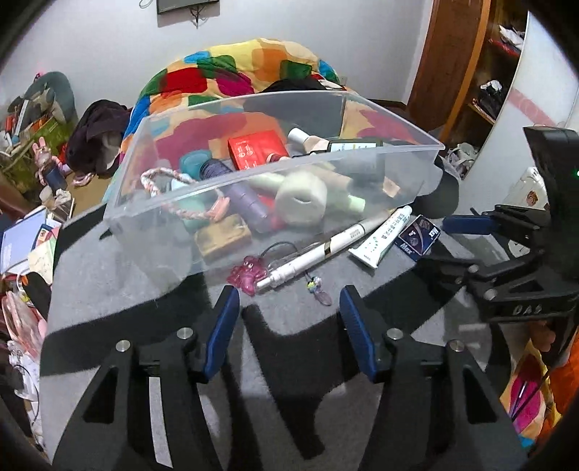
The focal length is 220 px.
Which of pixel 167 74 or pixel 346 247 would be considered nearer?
pixel 346 247

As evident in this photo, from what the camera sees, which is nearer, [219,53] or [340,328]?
[340,328]

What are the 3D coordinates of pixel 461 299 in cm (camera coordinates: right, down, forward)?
(14.0, 5.3, 13.5)

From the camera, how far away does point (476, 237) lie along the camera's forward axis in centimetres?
18.4

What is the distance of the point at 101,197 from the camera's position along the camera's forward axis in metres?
0.54

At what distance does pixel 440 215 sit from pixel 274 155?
0.19 m

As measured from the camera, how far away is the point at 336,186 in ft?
0.46

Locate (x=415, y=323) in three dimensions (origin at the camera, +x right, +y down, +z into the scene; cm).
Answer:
(8.6, 6.1, 12.6)

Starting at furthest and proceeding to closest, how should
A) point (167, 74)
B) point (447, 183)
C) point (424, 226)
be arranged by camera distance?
point (167, 74), point (447, 183), point (424, 226)

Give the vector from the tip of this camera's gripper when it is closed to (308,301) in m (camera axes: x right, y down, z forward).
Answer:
(0.012, 0.009, 0.008)

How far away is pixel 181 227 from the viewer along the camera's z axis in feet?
0.36

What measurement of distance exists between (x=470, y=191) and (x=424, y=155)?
0.565 feet

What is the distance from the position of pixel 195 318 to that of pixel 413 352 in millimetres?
123

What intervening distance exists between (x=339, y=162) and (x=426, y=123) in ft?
7.78

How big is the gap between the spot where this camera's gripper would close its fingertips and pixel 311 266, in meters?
0.03

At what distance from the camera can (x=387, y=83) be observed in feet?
5.73

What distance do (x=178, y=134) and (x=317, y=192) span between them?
0.564 ft

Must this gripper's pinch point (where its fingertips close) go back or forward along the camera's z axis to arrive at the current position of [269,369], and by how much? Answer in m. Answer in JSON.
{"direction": "back", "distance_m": 0.021}

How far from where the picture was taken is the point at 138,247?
0.334ft

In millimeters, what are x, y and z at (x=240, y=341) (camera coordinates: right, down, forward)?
(-29, 64, 119)

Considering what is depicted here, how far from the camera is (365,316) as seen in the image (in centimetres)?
8.6

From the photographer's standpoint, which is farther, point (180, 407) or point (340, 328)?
point (340, 328)

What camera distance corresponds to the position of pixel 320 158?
0.12 metres

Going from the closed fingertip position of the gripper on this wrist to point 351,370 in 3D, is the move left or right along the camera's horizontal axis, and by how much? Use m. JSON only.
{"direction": "right", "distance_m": 0.036}

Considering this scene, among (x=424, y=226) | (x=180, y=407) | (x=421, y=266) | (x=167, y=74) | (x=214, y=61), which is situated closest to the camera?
(x=180, y=407)

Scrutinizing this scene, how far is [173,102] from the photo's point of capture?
500mm

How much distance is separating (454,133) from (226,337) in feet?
5.36
